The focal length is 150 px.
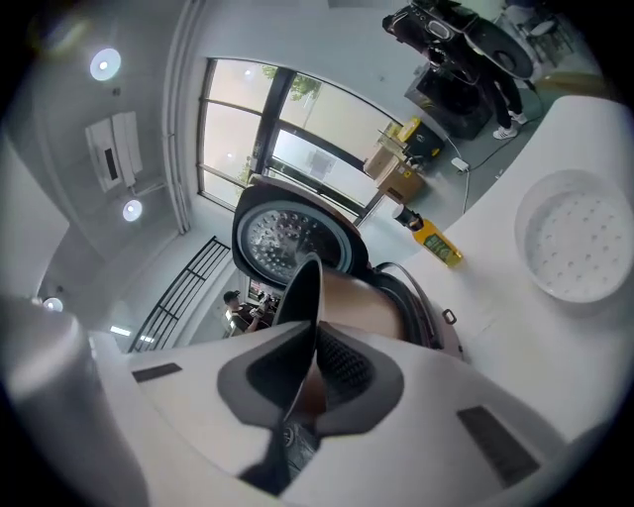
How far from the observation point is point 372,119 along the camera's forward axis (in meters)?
1.833

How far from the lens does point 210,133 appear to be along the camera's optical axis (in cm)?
237.4

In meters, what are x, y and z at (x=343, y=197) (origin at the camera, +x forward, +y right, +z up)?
(2.933, 0.514, 1.075)

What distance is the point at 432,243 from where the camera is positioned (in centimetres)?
26.8

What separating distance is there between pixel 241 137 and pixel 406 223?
3.546 metres

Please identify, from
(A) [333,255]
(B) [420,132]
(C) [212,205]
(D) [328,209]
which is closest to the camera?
(D) [328,209]

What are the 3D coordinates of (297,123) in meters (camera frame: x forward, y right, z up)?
(2.131, -0.356, 2.214)

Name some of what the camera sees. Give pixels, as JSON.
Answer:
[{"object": "steamer tray", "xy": [581, 247]}]

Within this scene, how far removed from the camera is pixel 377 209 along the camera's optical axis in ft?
8.870

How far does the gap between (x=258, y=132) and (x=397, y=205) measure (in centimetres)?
282.8

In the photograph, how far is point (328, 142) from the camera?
2.264 meters

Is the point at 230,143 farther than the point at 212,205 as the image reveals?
No

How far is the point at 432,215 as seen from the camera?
1387 millimetres

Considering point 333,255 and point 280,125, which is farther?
point 280,125

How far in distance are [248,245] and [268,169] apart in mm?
3183

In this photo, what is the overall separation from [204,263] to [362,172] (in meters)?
4.688

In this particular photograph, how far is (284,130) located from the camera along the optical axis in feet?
7.367

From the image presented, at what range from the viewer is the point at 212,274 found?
345.4 cm
